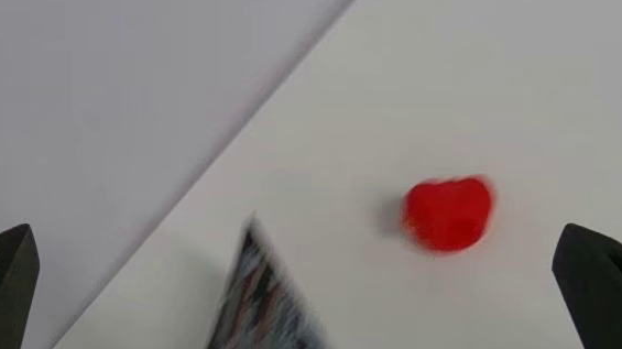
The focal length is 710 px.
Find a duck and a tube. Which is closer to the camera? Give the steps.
Duck: pixel (449, 213), depth ~ 39.9 cm
Tube: pixel (269, 329), depth ~ 33.0 cm
Compare the depths: 33.0 < 39.9
Closer: tube
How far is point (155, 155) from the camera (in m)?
0.492
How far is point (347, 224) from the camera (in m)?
0.458
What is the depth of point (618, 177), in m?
0.409
